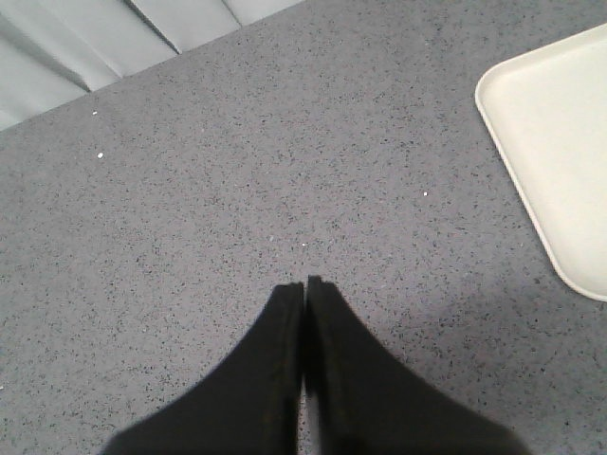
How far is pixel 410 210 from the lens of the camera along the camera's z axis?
0.395 m

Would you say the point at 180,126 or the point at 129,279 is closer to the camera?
the point at 129,279

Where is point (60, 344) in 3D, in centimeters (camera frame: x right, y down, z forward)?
(-24.2, 13.7, 46.5)

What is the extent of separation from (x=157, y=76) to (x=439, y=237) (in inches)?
16.58

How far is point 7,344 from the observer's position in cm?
49.0

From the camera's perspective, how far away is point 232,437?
0.058 meters

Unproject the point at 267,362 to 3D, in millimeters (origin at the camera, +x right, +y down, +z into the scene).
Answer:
(-6, 27, 80)

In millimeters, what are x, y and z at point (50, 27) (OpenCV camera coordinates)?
(-297, -210, 549)

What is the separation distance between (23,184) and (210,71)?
28.3 centimetres

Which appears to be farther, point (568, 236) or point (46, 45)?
point (46, 45)

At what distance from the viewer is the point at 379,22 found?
1.664ft

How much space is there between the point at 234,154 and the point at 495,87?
10.29 inches

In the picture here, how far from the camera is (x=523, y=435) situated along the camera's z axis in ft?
0.982

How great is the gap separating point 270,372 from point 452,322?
29.7 cm

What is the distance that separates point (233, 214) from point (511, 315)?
0.261 meters

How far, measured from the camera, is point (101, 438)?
1.324ft

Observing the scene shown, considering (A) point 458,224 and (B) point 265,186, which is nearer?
(A) point 458,224

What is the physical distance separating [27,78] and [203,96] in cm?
24.2

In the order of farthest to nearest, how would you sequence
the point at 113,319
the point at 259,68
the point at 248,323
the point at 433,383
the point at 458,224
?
1. the point at 259,68
2. the point at 113,319
3. the point at 248,323
4. the point at 458,224
5. the point at 433,383

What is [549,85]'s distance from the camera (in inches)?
15.66

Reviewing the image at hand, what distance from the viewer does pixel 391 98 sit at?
17.95 inches

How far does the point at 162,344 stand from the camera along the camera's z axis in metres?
0.424

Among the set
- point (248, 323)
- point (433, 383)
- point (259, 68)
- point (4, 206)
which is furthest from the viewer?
point (4, 206)
